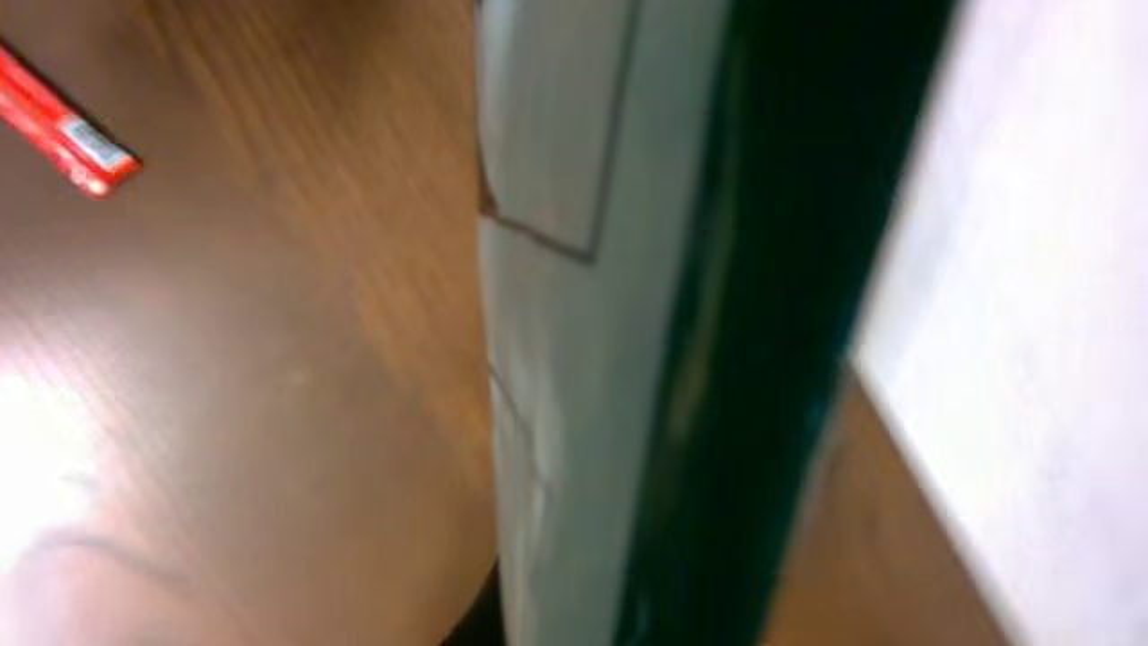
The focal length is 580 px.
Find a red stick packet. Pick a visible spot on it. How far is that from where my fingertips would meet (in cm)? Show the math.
Where the fingertips would meet: at (567, 534), depth ~ 9.5 cm
Red stick packet: at (97, 164), depth ~ 36.6 cm
Ahead = object depth - fingertip depth = 36.6 - 9.5 = 27.1 cm
Right of the fingertips ~ -29.9 cm
Down from the fingertips ~ -13.4 cm
Total distance = sqrt(ahead**2 + right**2 + down**2) = sqrt(27.1**2 + (-29.9)**2 + (-13.4)**2) = 42.5 cm
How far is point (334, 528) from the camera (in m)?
0.084
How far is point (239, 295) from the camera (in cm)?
39.1
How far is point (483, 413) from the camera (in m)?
0.443
